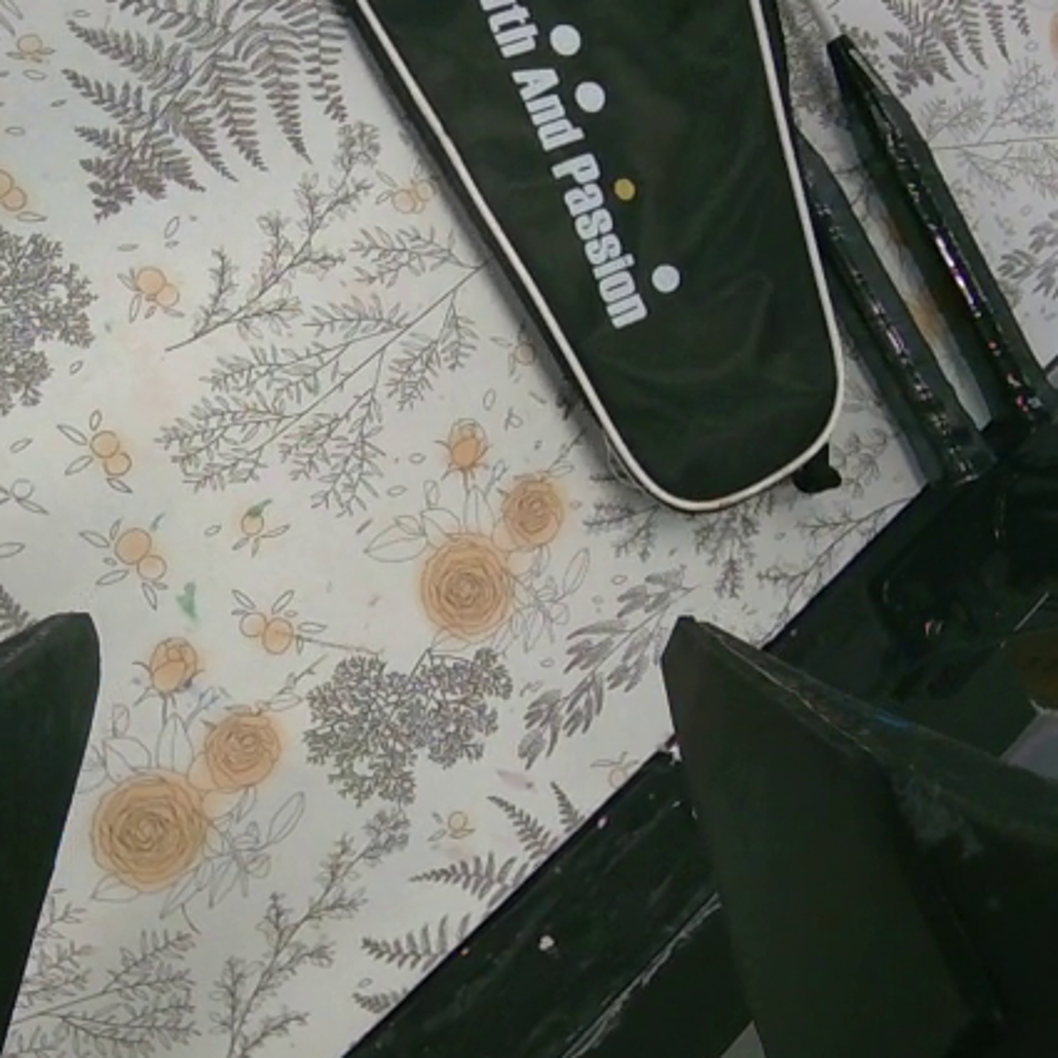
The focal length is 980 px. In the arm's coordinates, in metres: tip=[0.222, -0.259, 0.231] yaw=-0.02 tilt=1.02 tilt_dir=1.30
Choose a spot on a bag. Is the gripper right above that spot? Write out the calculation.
Bag: at (578, 63)
Going straight down, the gripper lands at: (169, 627)
Gap right in the picture ~ 0.151 m
Gap up in the picture ~ 0.225 m
Picture right, in the arm's axes = (cos(yaw), sin(yaw)) = (cos(-0.02), sin(-0.02)) = (1.000, -0.020)
Picture up, in the arm's axes = (-sin(yaw), cos(yaw)) = (0.020, 1.000)
Move = gap right * picture right + gap up * picture up = 0.151 * (1.000, -0.020) + 0.225 * (0.020, 1.000) = (0.155, 0.222) m
Goal = tip + move = (0.222, -0.259) + (0.155, 0.222) = (0.377, -0.037) m
Distance to move = sqrt(0.155**2 + 0.222**2) = 0.271 m
Lined up (within 0.02 m)? 0.271 >= 0.02, so no
